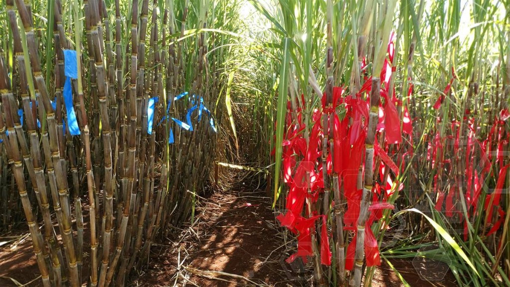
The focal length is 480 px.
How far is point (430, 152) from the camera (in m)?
2.459
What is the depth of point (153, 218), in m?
2.221
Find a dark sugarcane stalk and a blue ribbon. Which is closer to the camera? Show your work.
Dark sugarcane stalk: pixel (153, 144), depth: about 203.6 cm
Blue ribbon: pixel (67, 89), depth: about 169.1 cm
Depths: 169.1 < 203.6
Closer to the camera: blue ribbon
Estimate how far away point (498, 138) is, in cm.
208.7
